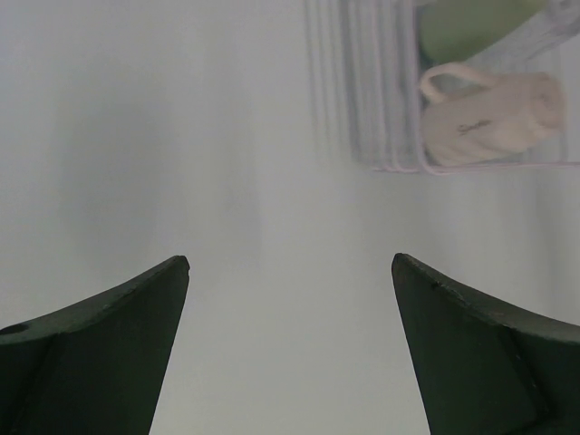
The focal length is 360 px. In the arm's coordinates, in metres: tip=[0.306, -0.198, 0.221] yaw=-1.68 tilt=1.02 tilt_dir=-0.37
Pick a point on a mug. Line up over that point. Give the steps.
Mug: pixel (492, 120)
Going straight down, the gripper lands at: (208, 255)
Gap right in the picture: about 0.245 m
Gap up in the picture: about 0.129 m
Picture right, in the arm's axes = (cos(yaw), sin(yaw)) = (cos(-1.68), sin(-1.68)) = (-0.109, -0.994)
Picture up, in the arm's axes = (-sin(yaw), cos(yaw)) = (0.994, -0.109)
Move = gap right * picture right + gap up * picture up = 0.245 * (-0.109, -0.994) + 0.129 * (0.994, -0.109) = (0.102, -0.258) m
New position = tip + move = (0.306, -0.198) + (0.102, -0.258) = (0.408, -0.456) m
Distance to move = sqrt(0.102^2 + (-0.258)^2) = 0.277 m
Already lined up (within 0.02 m)? 0.277 >= 0.02, so no
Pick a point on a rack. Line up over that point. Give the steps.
Rack: pixel (363, 52)
Going straight down, the gripper lands at: (208, 255)
Gap right in the picture: about 0.168 m
Gap up in the picture: about 0.231 m
Picture right, in the arm's axes = (cos(yaw), sin(yaw)) = (cos(-1.68), sin(-1.68)) = (-0.109, -0.994)
Picture up, in the arm's axes = (-sin(yaw), cos(yaw)) = (0.994, -0.109)
Move = gap right * picture right + gap up * picture up = 0.168 * (-0.109, -0.994) + 0.231 * (0.994, -0.109) = (0.211, -0.192) m
New position = tip + move = (0.306, -0.198) + (0.211, -0.192) = (0.517, -0.390) m
Distance to move = sqrt(0.211^2 + (-0.192)^2) = 0.285 m
Already lined up (within 0.02 m)? 0.285 >= 0.02, so no
